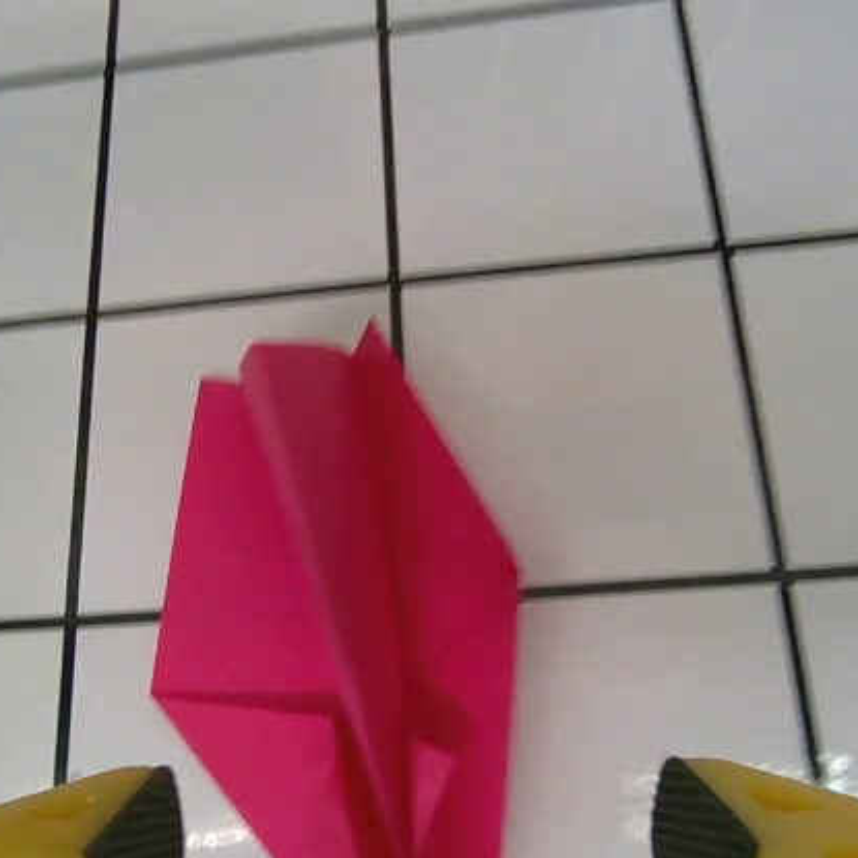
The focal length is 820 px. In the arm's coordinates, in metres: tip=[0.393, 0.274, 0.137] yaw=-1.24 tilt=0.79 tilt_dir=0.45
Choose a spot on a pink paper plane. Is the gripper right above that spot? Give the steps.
Pink paper plane: at (381, 828)
Where the gripper would land: (477, 790)
Error right in the picture ≈ -0.023 m
Error up in the picture ≈ -0.008 m
Picture right, in the arm's axes = (cos(yaw), sin(yaw)) = (cos(-1.24), sin(-1.24)) = (0.325, -0.946)
Picture up, in the arm's axes = (-sin(yaw), cos(yaw)) = (0.946, 0.325)
Move = error right · picture right + error up · picture up = -0.023 · (0.325, -0.946) + (-0.008) · (0.946, 0.325) = (-0.015, 0.019) m
Target = tip + move = (0.393, 0.274) + (-0.015, 0.019) = (0.378, 0.293) m
Distance to move = √((-0.015)² + 0.019²) = 0.024 m
Lined up (within 0.02 m)? 0.024 ≥ 0.02, so no
